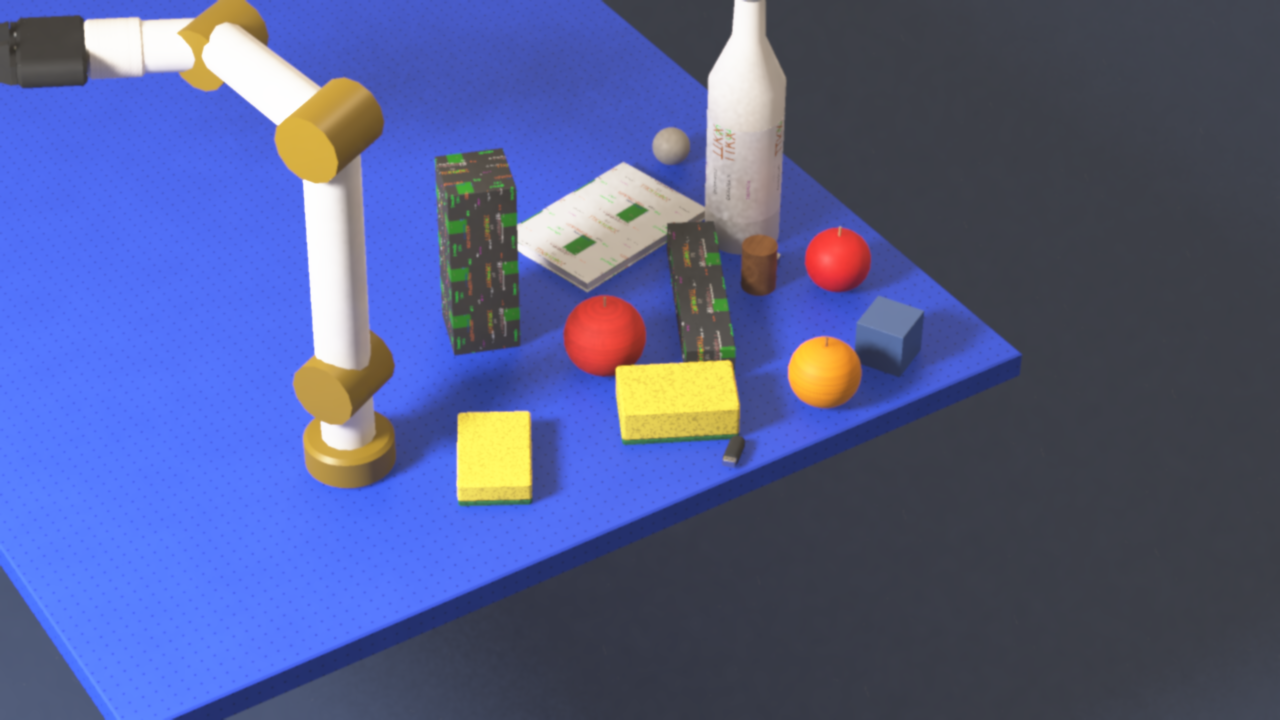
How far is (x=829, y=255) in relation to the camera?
275.7cm

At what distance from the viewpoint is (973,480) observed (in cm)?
355.7

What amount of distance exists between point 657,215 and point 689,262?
4.71 inches

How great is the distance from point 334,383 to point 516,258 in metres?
0.259

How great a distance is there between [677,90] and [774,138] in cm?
33.1

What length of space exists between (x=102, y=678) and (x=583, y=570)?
111.9 cm

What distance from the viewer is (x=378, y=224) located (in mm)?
2879

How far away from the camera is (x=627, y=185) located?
9.566 feet

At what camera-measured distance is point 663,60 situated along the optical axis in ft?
10.244

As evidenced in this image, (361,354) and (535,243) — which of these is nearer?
(361,354)

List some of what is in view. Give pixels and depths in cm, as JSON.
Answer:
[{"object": "box", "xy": [478, 250], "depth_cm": 264.0}, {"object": "sponge", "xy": [494, 459], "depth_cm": 255.5}]

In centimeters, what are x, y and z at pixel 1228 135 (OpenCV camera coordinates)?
(87.4, -33.3, 416.3)

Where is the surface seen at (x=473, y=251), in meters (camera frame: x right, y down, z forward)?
(-0.157, -0.102, 2.639)

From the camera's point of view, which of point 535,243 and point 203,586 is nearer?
point 203,586

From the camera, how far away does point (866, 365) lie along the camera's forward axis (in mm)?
2704

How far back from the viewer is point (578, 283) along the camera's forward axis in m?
2.799

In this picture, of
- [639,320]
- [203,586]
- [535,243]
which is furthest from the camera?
[535,243]

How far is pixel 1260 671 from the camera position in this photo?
10.815 feet
